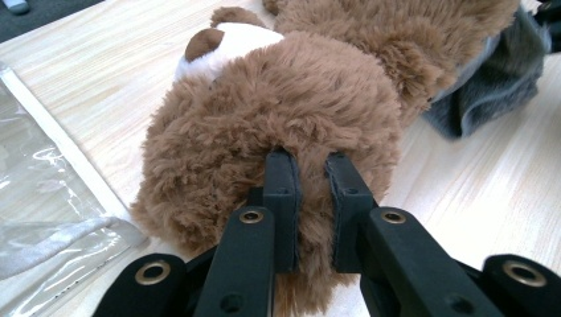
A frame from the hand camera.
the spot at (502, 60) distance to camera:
21.9cm
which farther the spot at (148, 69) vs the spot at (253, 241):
the spot at (148, 69)
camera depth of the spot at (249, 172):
10.9cm
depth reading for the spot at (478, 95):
22.5cm
